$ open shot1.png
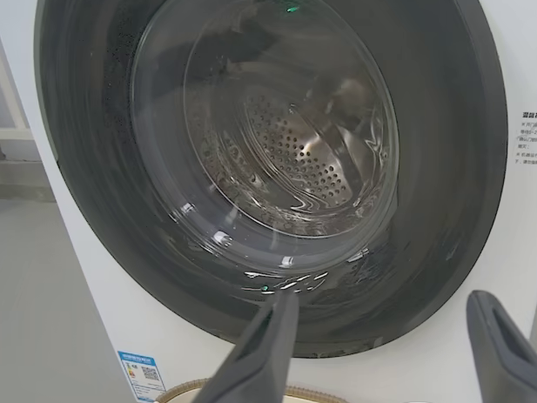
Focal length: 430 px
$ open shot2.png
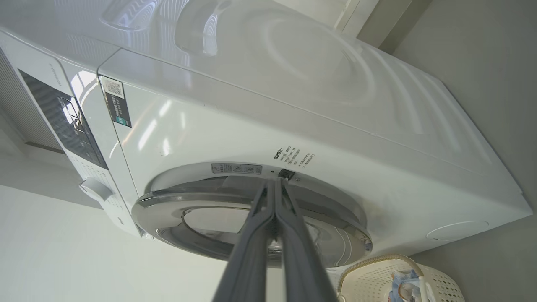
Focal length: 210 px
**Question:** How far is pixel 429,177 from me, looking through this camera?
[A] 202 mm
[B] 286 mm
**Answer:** B

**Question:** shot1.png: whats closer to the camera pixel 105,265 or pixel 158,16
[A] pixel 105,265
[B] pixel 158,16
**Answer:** B

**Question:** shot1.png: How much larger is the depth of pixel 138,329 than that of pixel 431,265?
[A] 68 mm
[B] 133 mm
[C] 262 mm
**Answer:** C

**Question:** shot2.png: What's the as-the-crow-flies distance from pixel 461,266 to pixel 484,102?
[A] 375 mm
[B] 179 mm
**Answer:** A

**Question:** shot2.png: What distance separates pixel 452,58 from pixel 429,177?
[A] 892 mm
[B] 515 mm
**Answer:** B

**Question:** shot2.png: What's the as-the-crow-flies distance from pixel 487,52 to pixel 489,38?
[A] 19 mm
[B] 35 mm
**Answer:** B

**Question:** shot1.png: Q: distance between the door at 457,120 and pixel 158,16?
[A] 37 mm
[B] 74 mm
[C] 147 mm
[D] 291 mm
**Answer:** D

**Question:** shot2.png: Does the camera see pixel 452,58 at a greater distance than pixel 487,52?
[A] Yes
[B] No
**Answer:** A

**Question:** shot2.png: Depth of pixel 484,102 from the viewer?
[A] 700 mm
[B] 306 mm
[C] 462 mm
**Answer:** C

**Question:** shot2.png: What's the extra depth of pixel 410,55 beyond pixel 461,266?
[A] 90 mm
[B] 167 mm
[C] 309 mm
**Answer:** C

